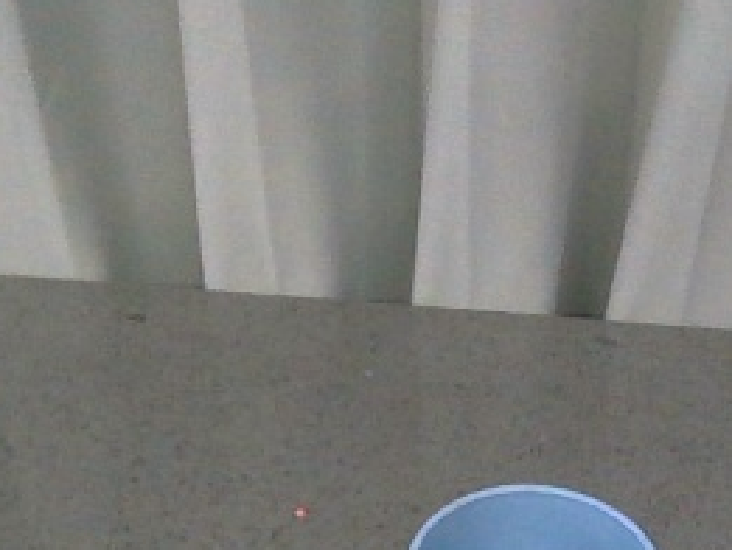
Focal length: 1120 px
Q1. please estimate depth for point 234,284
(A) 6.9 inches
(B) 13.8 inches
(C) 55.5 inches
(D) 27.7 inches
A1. D

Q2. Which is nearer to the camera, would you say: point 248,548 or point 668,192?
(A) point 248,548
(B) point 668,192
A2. A

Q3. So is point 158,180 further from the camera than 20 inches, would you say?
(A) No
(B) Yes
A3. B

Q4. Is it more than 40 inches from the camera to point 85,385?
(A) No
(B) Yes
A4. A

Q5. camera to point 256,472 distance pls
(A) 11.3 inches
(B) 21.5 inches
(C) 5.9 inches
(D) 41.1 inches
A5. B

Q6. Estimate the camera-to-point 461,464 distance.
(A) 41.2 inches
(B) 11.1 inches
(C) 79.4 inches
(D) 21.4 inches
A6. D

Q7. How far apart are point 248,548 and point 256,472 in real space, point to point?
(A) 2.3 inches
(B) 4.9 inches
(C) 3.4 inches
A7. A

